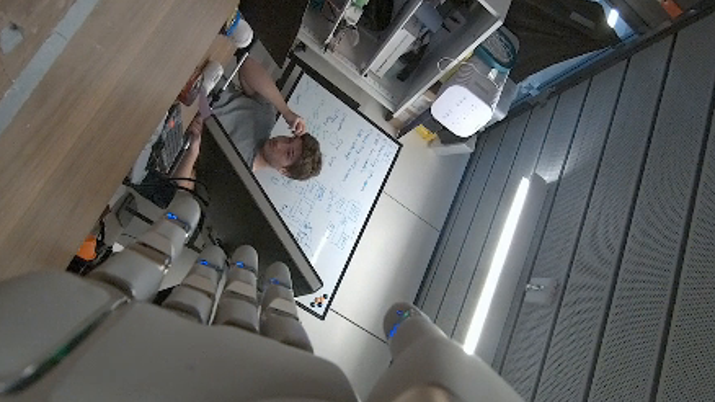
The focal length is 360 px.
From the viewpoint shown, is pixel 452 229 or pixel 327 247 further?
pixel 452 229

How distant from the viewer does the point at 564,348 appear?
157.6 centimetres

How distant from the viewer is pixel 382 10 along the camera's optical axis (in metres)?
2.367

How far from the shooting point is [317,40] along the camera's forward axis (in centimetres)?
246.7

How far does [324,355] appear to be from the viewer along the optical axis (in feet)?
7.504

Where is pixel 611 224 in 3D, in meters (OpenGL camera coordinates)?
(1.079, -0.107, -1.722)

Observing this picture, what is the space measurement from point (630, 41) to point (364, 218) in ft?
5.302

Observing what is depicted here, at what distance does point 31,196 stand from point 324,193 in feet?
6.467

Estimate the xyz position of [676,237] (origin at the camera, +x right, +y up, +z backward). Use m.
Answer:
(1.143, -0.135, -1.475)

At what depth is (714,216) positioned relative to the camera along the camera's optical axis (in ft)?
4.656

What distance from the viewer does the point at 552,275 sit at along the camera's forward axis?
1822mm

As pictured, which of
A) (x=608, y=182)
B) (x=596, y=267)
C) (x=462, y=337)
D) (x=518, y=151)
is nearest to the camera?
(x=596, y=267)

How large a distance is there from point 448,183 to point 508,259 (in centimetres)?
101.0

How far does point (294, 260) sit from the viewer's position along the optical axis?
67.6 cm

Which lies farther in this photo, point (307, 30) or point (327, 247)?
point (307, 30)

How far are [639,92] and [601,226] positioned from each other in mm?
696

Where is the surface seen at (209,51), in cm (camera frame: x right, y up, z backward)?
(-42.5, 39.0, -102.7)

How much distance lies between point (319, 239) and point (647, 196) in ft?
4.960

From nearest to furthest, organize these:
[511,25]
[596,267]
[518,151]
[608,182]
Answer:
[596,267] → [608,182] → [511,25] → [518,151]

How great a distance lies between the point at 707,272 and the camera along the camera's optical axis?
133.7 cm

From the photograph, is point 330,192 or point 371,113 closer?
point 330,192

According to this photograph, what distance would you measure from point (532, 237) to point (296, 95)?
1.537 metres

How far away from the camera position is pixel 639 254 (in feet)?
5.105
